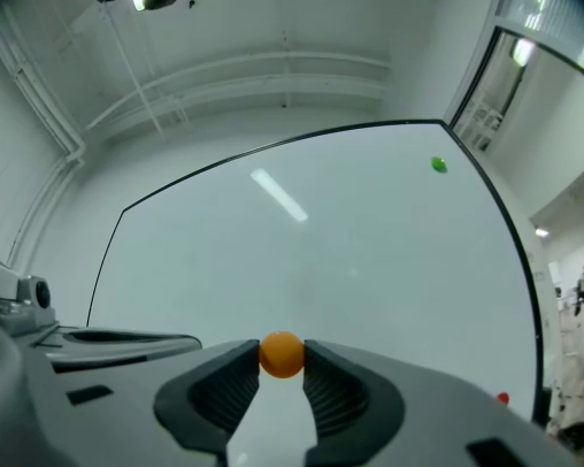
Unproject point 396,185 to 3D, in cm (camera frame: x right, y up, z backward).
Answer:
(17.5, 8.3, -26.9)

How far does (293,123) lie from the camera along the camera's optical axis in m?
1.601

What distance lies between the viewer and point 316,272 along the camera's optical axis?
235 millimetres

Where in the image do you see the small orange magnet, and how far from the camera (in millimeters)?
(282,354), 98 millimeters

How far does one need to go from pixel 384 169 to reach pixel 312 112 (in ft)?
6.224

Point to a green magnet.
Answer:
(438, 166)

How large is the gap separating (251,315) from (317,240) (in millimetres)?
148

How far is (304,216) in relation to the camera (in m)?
0.288

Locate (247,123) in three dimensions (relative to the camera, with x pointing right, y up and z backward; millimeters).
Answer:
(-438, 1133, -1612)

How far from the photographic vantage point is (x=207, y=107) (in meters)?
1.736

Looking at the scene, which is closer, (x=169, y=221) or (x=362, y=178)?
(x=362, y=178)

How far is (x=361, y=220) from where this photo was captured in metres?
0.256

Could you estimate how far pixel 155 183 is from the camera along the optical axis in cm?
124.5

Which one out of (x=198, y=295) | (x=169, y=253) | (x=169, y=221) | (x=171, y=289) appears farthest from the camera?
(x=169, y=221)

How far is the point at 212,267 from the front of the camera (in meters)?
0.290

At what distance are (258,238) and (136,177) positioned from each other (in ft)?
6.123

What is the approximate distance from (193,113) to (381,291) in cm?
257.1

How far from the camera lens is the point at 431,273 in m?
0.190

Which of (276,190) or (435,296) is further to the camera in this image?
(276,190)
